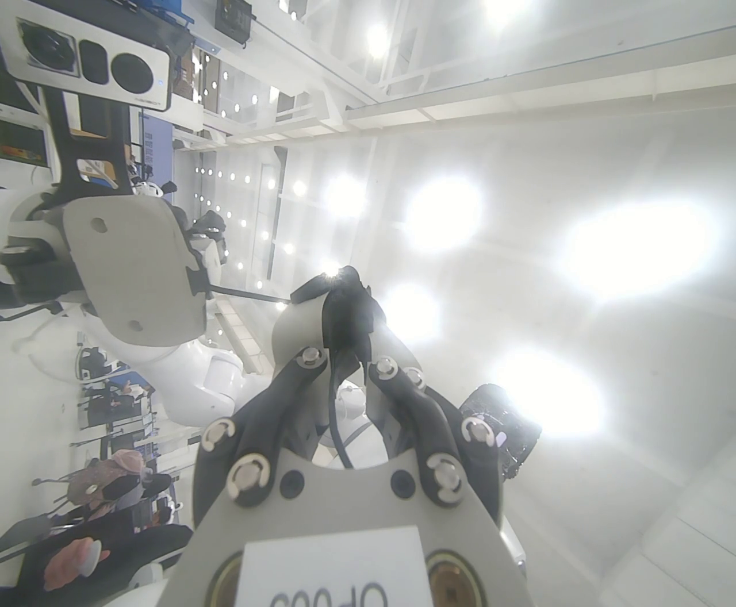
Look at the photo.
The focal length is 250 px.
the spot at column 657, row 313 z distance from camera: 261 cm
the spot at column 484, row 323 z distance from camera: 372 cm
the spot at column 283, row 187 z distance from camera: 628 cm
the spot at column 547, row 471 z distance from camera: 360 cm
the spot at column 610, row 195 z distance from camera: 278 cm
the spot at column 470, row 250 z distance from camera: 380 cm
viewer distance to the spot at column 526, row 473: 377 cm
